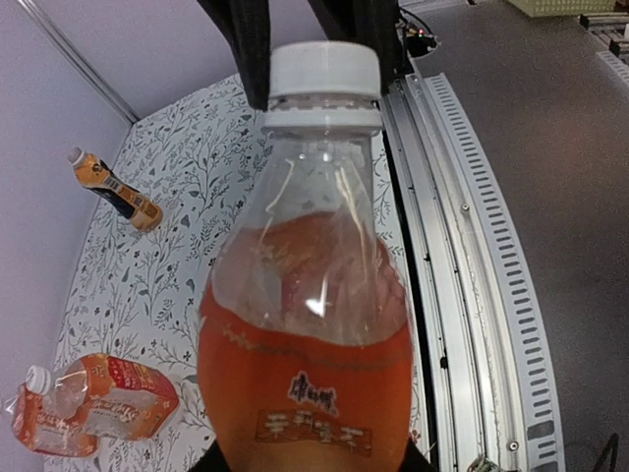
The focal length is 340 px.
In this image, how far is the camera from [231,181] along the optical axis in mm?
570

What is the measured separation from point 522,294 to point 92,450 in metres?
0.65

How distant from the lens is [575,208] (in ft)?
1.06

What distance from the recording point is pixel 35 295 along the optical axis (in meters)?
0.55

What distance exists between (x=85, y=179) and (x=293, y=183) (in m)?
0.53

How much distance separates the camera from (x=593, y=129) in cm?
35.6

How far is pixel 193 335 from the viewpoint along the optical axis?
439 mm

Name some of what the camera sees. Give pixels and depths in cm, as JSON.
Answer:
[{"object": "orange-drink bottle", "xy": [305, 333], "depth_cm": 5.9}]

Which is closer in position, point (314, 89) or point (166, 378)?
point (314, 89)

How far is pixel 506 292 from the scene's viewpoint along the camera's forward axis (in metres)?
0.32

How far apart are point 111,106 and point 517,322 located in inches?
44.24

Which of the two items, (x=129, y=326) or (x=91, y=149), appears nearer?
(x=129, y=326)

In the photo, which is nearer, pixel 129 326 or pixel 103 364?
pixel 103 364

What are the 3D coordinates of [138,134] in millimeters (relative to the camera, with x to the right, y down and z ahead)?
(-496, -279, 846)

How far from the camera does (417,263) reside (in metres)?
0.38

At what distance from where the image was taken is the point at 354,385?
0.06 meters

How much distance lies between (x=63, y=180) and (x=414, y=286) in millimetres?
822

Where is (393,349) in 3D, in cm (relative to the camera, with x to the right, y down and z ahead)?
(1.5, 2.2, 5.8)
